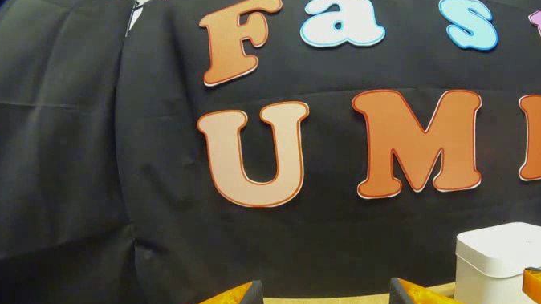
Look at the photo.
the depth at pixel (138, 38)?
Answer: ~24.9 in
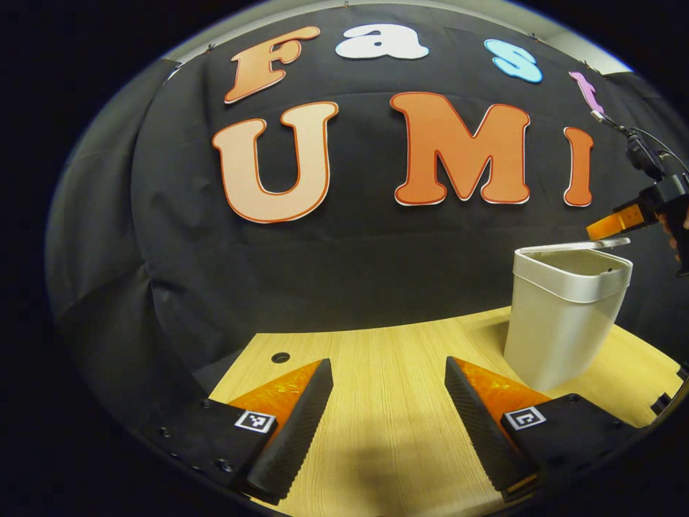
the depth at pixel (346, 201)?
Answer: ~18.8 in
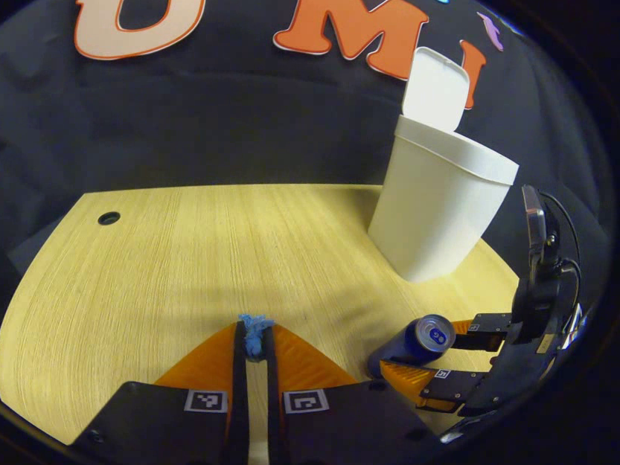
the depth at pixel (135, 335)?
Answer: ~8.6 in
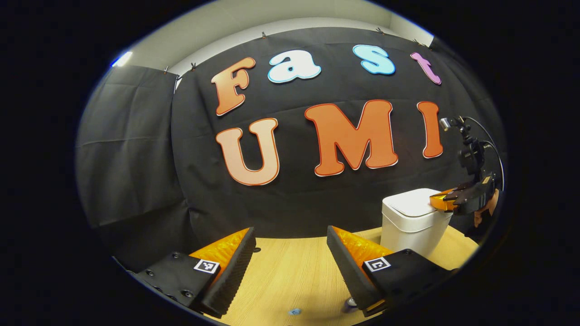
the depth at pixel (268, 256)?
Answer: ~18.3 in
